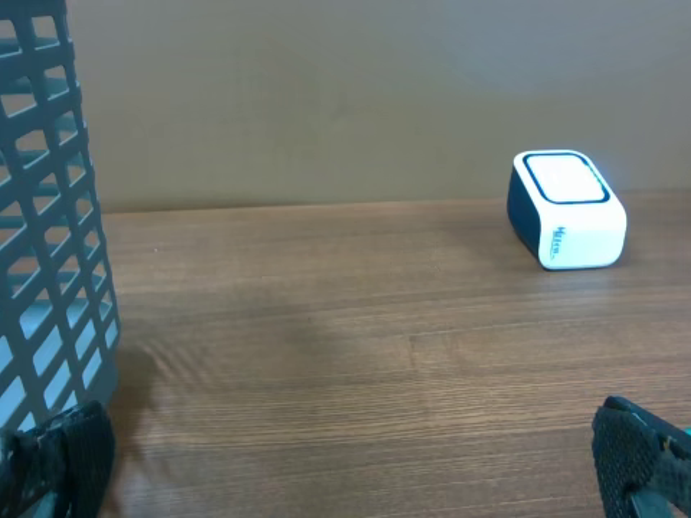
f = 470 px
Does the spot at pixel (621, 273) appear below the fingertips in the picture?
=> No.
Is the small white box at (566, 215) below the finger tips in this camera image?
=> No.
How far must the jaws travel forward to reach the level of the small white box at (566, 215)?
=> Close to 351 millimetres.
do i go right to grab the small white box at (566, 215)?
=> yes
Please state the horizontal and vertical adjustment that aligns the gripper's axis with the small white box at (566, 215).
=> It's 201 millimetres right and 86 millimetres down.
